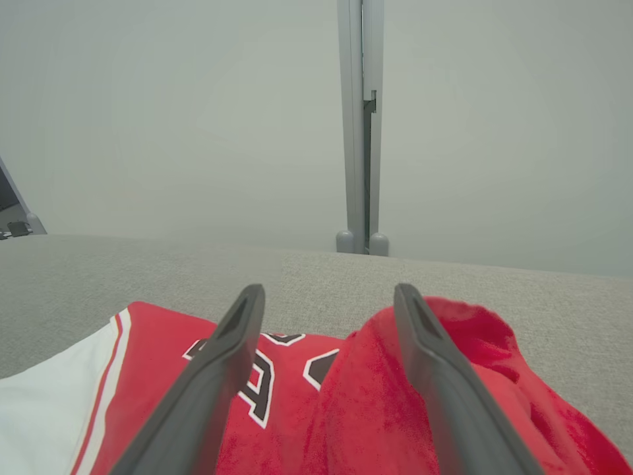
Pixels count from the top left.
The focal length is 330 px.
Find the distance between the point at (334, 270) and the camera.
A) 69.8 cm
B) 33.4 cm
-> B
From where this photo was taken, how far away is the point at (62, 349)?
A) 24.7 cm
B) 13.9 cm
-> A
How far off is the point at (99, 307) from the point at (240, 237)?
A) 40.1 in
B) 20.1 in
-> B
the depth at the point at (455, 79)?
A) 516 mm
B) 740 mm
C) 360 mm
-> A
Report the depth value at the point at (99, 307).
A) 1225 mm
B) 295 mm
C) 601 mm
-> B
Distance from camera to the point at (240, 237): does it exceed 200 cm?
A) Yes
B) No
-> B
